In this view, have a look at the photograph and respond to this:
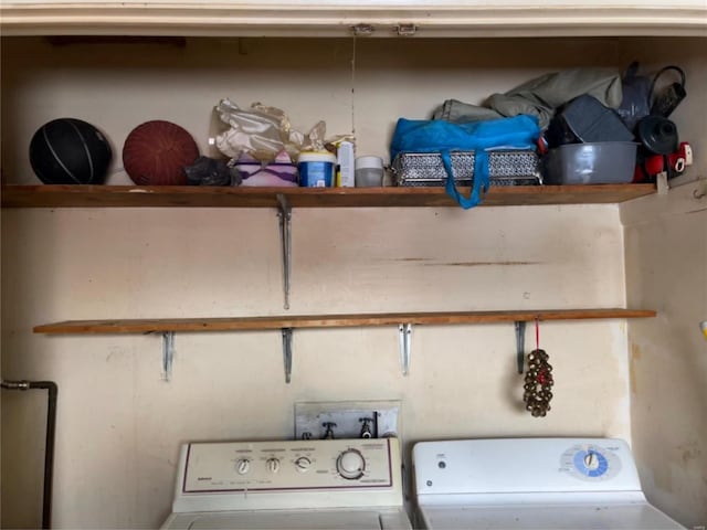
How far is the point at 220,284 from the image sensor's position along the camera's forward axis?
1612mm

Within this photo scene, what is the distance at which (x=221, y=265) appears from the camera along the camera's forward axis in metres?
1.62

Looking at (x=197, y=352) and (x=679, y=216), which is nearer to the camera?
(x=679, y=216)

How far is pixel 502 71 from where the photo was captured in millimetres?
1699

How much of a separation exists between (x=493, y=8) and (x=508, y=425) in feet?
4.40

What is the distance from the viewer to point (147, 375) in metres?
1.58

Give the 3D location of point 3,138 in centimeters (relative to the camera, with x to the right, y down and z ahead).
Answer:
(-119, -43, 158)

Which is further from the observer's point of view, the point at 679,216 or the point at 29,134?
the point at 29,134

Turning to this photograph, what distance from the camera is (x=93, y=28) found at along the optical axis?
812 mm

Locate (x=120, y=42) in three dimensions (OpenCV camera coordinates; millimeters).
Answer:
(-814, -780, 1630)

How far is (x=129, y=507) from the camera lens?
1.56 metres

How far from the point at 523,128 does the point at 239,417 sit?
131cm

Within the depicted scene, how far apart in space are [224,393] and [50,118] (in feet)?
3.68

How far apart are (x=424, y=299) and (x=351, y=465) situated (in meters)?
0.61

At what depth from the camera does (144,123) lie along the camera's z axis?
157 cm

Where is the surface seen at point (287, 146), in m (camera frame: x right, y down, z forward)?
(-0.21, -0.38, 1.50)

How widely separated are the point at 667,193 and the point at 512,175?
0.47 m

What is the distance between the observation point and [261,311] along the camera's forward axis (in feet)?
5.30

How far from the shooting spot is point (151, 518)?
1562mm

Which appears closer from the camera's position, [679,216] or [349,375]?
[679,216]

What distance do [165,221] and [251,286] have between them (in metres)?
0.37
